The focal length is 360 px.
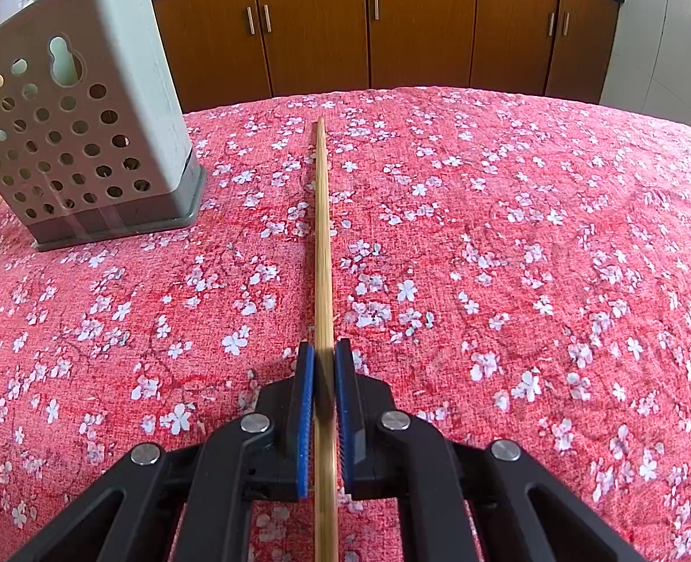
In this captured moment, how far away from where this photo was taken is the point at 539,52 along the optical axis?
3.540 ft

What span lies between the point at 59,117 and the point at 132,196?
0.198 ft

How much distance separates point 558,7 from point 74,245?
1.639 meters

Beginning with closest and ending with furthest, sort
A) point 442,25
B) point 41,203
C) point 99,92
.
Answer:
point 99,92, point 41,203, point 442,25

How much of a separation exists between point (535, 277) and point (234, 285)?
0.449 feet

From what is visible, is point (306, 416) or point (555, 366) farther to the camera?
point (555, 366)

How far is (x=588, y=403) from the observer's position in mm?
109

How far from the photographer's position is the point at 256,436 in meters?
0.069

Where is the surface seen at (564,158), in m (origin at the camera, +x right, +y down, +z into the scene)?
(0.158, -0.085, 0.211)

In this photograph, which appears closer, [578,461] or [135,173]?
[578,461]

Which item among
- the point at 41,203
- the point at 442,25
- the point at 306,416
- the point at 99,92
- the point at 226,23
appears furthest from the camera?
the point at 442,25

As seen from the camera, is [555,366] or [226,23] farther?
[226,23]

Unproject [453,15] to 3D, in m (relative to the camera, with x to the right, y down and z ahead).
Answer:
(0.409, -0.946, 0.982)

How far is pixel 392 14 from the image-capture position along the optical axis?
0.983m

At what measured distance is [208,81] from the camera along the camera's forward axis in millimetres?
1107

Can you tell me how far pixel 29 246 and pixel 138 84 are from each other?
0.522 feet

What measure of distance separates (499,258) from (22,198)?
0.875ft

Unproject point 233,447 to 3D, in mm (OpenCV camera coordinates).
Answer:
(-22, 34, 64)

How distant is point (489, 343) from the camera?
0.425 feet

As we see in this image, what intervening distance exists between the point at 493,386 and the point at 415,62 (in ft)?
4.411

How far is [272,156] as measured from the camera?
0.701 ft

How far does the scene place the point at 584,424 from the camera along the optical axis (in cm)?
10.4

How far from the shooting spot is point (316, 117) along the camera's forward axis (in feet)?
0.798
